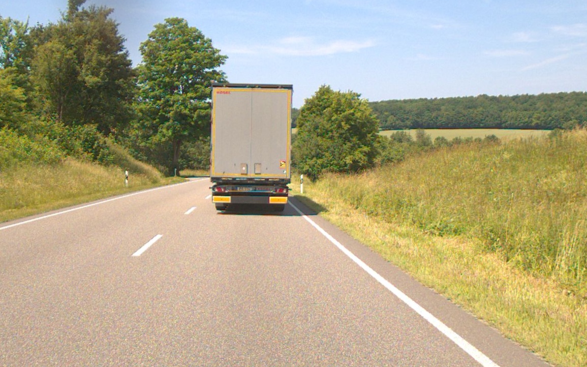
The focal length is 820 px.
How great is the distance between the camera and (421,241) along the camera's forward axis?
1635 cm

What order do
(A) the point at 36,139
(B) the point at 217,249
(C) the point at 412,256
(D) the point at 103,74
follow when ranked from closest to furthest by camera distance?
(C) the point at 412,256 → (B) the point at 217,249 → (A) the point at 36,139 → (D) the point at 103,74

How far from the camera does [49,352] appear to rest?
6.66 metres

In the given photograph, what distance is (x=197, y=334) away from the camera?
7.49 m

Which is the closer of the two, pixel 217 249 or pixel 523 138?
pixel 217 249

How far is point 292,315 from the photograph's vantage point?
8.49m

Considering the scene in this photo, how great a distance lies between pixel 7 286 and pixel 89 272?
163cm

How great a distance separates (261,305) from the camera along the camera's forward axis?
9.14 m

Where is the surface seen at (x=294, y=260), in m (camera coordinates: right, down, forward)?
(0.00, 1.22, 13.71)

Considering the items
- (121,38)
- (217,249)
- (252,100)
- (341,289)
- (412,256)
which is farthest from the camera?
(121,38)

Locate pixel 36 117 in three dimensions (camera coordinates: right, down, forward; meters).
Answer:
(-18.15, -4.43, 57.11)

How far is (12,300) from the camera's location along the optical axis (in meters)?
9.13

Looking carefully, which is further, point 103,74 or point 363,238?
point 103,74

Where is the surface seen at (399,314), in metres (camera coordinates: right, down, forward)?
(1.10, 1.30, 8.63)

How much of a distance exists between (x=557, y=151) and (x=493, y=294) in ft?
60.3

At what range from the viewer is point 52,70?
6297cm

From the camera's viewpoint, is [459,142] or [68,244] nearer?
[68,244]

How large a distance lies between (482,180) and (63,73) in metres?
46.3

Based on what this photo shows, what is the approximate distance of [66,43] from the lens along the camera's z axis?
6464cm

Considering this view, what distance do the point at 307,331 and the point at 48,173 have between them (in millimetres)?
36802

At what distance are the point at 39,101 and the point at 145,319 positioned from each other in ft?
217

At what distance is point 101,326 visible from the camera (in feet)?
25.5

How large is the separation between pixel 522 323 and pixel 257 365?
9.84 ft
